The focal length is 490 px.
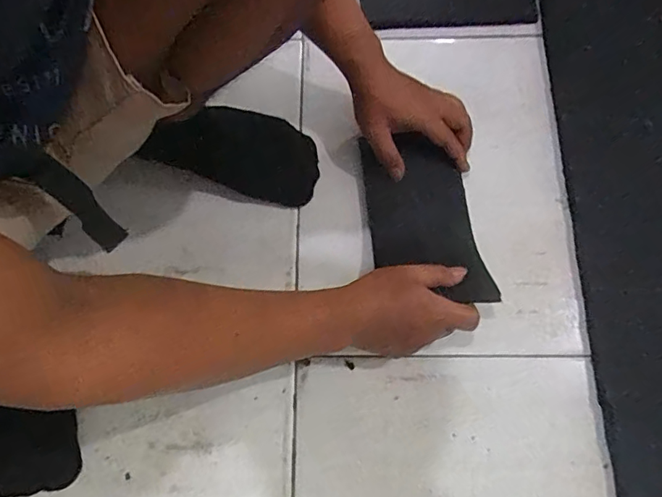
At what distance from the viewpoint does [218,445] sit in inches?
18.90

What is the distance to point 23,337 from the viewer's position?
0.732ft

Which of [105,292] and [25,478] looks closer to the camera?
[105,292]

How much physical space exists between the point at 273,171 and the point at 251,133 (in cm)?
4.9

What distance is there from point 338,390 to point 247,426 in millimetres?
96

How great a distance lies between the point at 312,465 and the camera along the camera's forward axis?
0.469m

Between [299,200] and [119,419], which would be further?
[299,200]

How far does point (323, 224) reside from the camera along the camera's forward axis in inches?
21.47

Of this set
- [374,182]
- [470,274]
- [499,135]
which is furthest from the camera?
[499,135]

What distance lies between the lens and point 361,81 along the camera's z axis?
20.29 inches

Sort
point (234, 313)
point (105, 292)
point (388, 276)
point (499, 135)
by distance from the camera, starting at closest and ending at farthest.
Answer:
point (105, 292)
point (234, 313)
point (388, 276)
point (499, 135)

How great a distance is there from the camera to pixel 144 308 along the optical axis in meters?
0.298

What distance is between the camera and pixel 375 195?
21.51 inches

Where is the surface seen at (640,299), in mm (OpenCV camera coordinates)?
(286, 47, 456)

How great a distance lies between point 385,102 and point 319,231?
155 millimetres

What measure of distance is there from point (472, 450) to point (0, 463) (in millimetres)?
450

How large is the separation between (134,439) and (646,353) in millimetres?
487

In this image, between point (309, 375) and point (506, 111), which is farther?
point (506, 111)

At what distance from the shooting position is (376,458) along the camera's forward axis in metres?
0.470

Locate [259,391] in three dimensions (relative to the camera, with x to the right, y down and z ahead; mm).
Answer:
(-72, 143, 494)

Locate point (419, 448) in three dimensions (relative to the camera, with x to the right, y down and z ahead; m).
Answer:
(0.085, 0.192, 0.472)

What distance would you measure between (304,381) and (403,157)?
0.850ft

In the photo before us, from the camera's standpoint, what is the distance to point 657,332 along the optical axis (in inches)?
17.17
